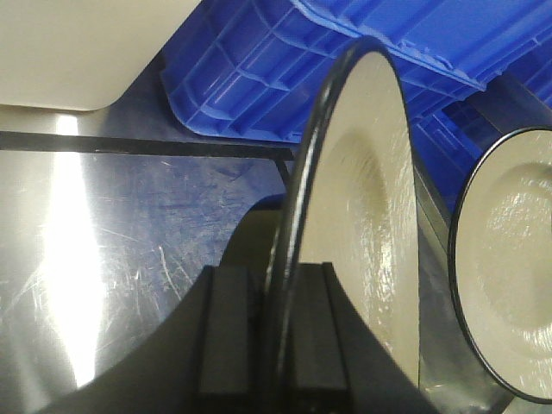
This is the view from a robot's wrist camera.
<question>Find any disk and give the pixel.</question>
<answer>(366, 198)</answer>
<question>Which is farther out, the point at (529, 336) or the point at (395, 349)?</question>
<answer>The point at (529, 336).</answer>
